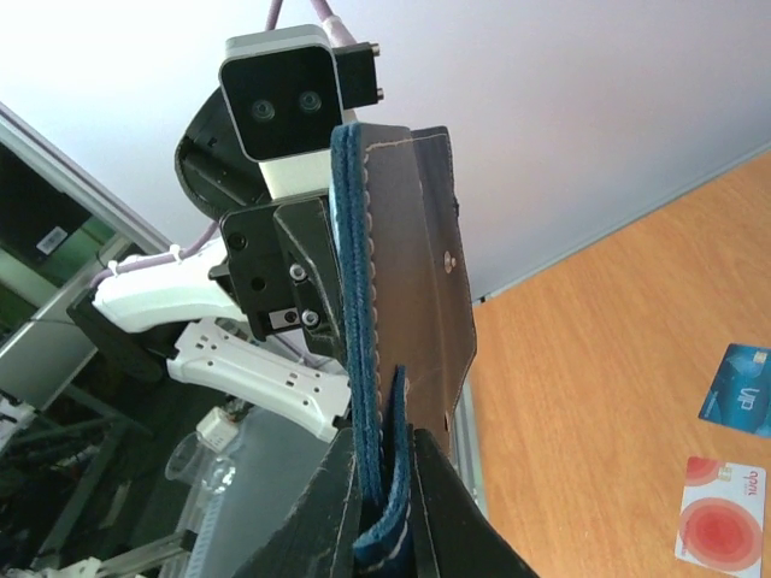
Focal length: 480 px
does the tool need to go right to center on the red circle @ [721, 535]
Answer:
Yep
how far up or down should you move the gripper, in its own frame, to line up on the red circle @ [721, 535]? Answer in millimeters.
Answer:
It's 259mm down in the gripper's frame.
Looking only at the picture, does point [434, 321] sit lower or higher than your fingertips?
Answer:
In the picture, point [434, 321] appears higher than the fingertips.
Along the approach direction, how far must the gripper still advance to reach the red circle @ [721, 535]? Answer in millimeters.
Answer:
About 173mm along the axis.
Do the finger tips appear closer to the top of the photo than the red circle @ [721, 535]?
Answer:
Yep.
